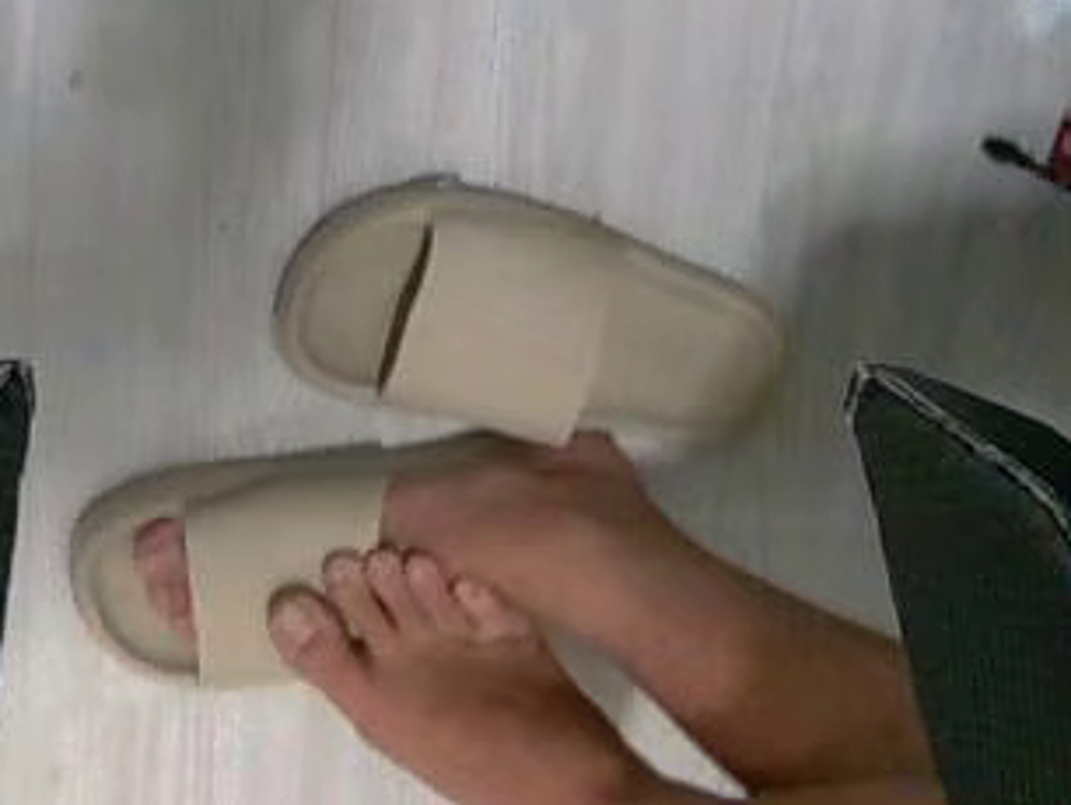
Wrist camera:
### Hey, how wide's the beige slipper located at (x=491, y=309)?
9.6 cm.

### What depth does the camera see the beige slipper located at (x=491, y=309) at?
58.9 cm.

